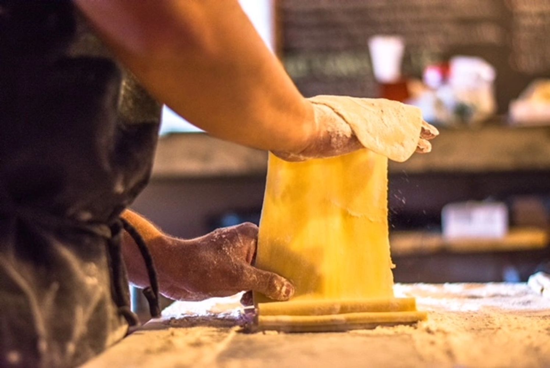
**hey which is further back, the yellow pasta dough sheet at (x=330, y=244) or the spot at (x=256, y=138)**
The yellow pasta dough sheet at (x=330, y=244).

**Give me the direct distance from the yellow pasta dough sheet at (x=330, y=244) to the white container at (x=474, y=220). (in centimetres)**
143 centimetres.

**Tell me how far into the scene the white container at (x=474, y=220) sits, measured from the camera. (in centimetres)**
266 centimetres.

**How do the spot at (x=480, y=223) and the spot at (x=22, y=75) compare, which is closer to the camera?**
The spot at (x=22, y=75).

